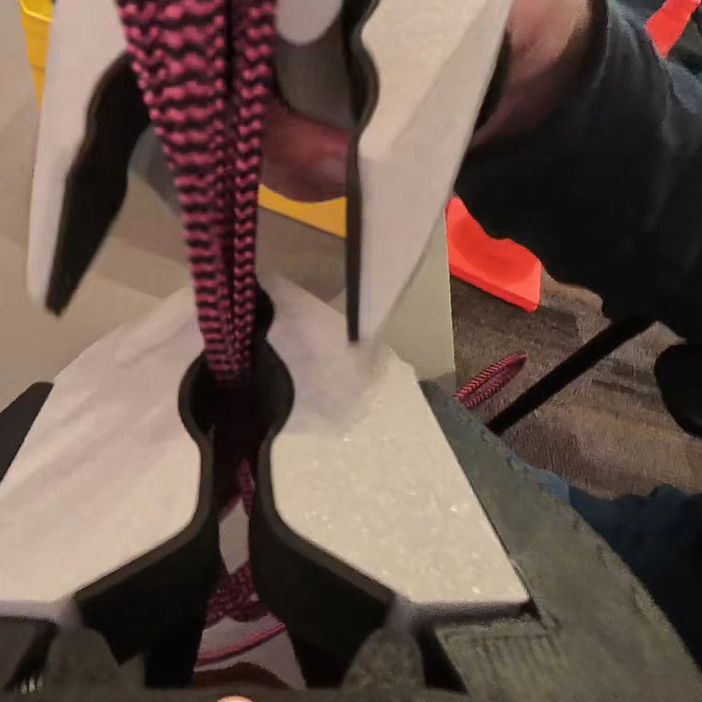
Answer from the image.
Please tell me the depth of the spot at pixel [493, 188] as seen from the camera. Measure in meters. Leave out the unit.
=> 0.283
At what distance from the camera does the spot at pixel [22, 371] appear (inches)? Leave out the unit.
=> 12.1
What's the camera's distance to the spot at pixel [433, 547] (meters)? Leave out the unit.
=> 0.072
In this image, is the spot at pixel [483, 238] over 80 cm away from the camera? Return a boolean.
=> true
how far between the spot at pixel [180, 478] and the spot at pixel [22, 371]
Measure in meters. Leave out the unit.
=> 0.285
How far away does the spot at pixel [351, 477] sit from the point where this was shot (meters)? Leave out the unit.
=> 0.079
